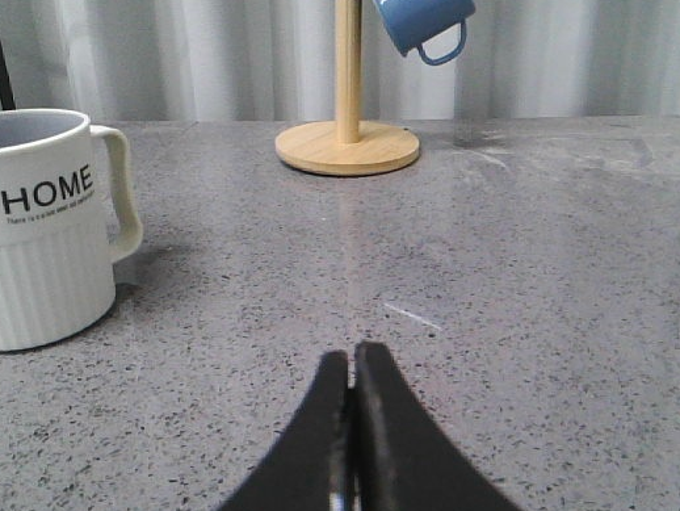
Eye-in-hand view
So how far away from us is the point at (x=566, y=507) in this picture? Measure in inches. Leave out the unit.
8.5
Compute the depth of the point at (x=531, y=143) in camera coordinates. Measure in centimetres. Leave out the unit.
58.9
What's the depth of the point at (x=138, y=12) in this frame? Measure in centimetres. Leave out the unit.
68.2
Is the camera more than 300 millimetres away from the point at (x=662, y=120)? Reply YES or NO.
YES.
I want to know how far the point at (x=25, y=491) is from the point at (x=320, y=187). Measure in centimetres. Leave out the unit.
31.6
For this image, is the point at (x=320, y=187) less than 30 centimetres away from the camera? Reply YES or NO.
NO.
